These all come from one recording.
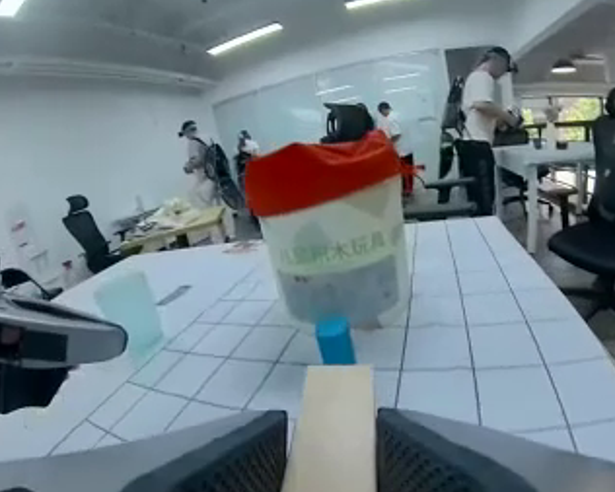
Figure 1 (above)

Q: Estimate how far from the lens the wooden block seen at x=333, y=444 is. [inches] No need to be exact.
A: 4 in
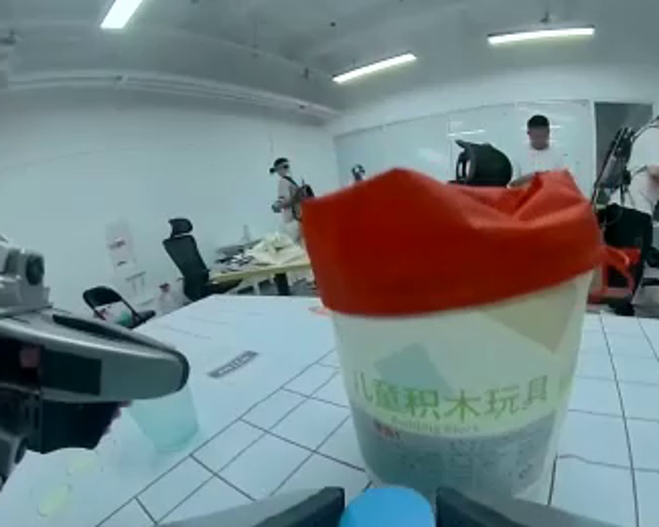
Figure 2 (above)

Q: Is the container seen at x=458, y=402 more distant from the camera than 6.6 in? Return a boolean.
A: False
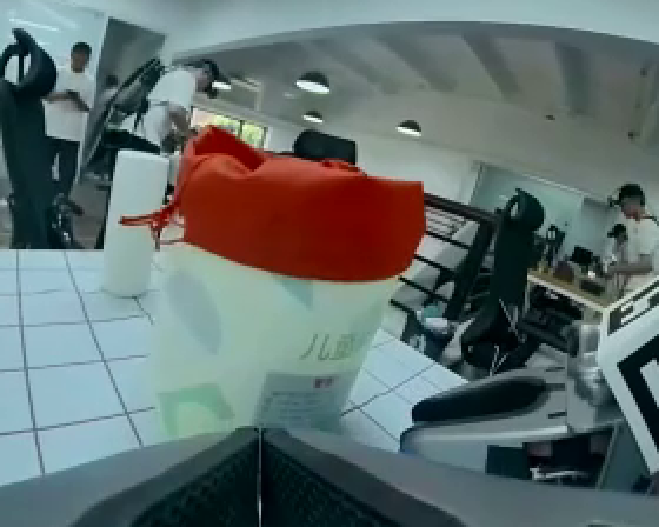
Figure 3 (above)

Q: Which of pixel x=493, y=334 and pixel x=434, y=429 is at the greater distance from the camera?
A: Pixel x=493, y=334
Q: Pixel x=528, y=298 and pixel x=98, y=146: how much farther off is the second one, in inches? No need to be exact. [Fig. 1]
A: 126 in
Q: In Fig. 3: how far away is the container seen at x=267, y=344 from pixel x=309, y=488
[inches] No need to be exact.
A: 5 in
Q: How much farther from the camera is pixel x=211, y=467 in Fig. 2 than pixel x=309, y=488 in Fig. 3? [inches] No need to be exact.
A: 7 in
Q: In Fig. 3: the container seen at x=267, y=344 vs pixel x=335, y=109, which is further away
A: Pixel x=335, y=109
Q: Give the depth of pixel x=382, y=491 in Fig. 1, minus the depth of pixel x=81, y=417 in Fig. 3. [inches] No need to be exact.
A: -5 in
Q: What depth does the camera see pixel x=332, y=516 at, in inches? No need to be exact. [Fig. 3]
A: 3 in
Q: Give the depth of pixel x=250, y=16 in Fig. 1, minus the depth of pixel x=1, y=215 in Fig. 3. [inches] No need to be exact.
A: 80 in
